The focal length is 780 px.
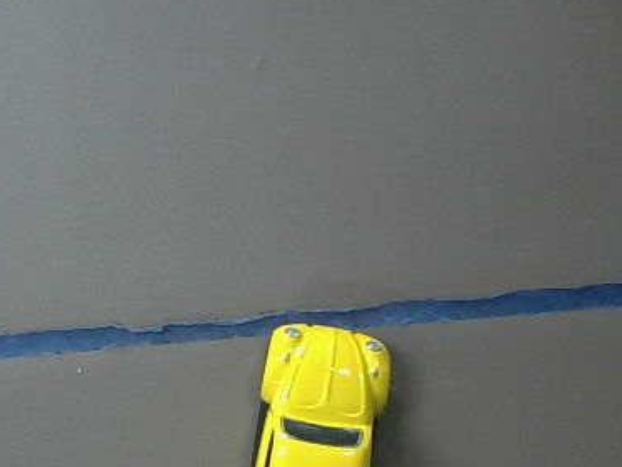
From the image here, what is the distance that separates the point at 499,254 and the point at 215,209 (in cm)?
11.6

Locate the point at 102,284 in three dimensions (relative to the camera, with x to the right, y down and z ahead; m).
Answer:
(-0.083, 0.020, 0.307)

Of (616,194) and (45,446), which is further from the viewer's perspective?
(616,194)

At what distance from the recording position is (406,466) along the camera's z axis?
30.8 cm

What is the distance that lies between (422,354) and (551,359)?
5.2 centimetres

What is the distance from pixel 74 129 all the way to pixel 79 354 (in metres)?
0.091

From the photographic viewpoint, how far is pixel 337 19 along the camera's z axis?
323 millimetres

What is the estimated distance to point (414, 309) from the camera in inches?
12.36

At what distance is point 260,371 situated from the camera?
1.010 feet

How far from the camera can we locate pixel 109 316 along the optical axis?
0.306 metres

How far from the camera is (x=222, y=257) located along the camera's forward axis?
31.1cm

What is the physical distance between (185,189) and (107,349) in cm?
7.1

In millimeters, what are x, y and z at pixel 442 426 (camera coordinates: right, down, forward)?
(53, 77, 310)

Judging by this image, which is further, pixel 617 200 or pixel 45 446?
pixel 617 200

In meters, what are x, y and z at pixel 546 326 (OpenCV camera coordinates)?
(0.095, 0.037, 0.316)

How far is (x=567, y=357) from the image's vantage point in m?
0.316

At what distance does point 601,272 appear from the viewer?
32.0cm

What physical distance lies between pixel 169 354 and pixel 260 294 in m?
0.044

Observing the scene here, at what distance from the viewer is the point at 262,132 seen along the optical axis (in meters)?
0.317

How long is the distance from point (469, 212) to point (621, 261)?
0.065 metres
